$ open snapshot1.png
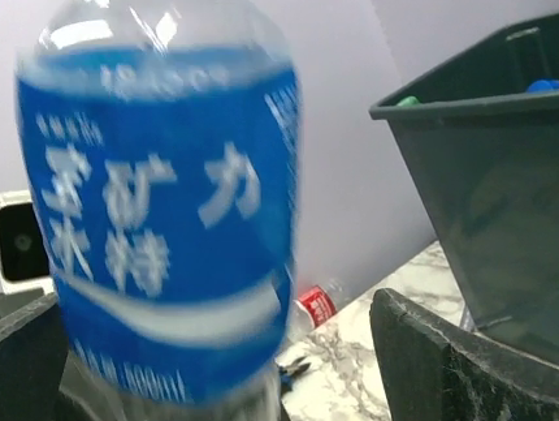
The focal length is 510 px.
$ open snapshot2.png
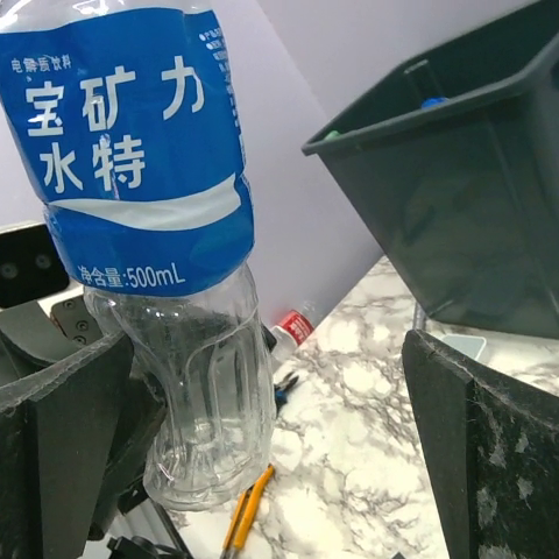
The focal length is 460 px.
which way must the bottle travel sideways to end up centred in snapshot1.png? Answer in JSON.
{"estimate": "right"}
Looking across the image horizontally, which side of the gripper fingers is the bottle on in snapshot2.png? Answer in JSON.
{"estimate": "left"}
